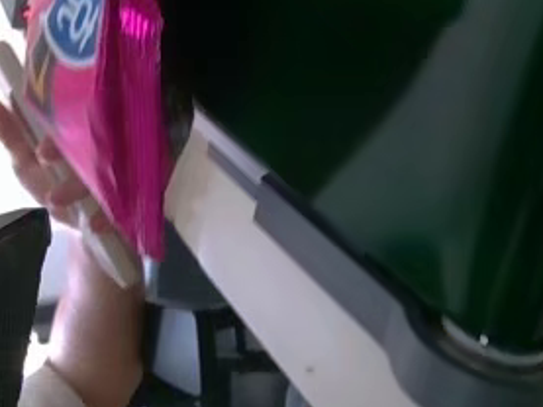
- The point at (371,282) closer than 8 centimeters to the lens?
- No.
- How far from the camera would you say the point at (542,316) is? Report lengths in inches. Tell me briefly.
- In camera coordinates, the point at (542,316) has a depth of 4.7 inches.
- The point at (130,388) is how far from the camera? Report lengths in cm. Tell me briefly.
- The point at (130,388) is at a depth of 84.8 centimeters.
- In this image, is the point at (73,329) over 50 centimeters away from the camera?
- Yes.
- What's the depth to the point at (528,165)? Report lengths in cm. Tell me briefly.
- The distance between the lens and the point at (528,165) is 11.1 centimeters.
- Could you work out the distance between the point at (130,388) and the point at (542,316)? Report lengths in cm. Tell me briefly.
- The Euclidean distance from the point at (130,388) to the point at (542,316) measures 77.6 centimeters.
